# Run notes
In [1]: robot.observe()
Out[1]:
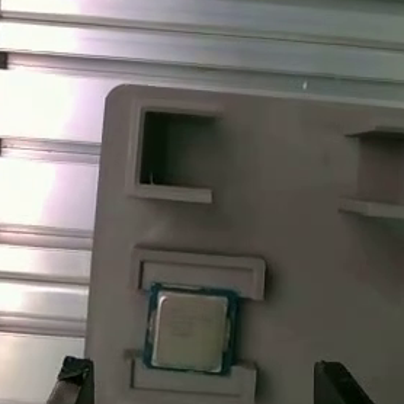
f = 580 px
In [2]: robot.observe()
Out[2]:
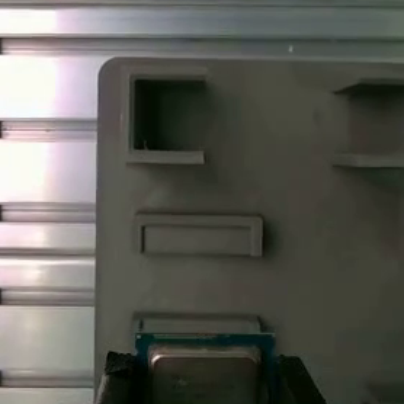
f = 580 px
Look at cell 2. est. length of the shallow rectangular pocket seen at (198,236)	56 millimeters
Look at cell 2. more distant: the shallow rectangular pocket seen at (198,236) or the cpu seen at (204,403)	The shallow rectangular pocket
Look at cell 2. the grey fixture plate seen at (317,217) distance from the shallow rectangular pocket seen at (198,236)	57 millimeters
